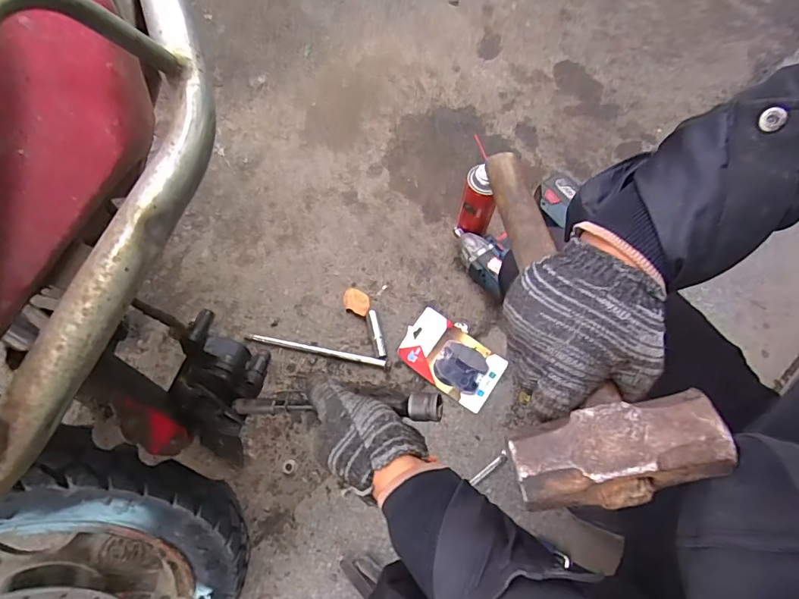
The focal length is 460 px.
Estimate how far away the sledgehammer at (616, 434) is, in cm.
35.7
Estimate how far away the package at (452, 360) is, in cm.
77.3
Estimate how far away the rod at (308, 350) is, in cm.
77.1
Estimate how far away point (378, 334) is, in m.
0.769
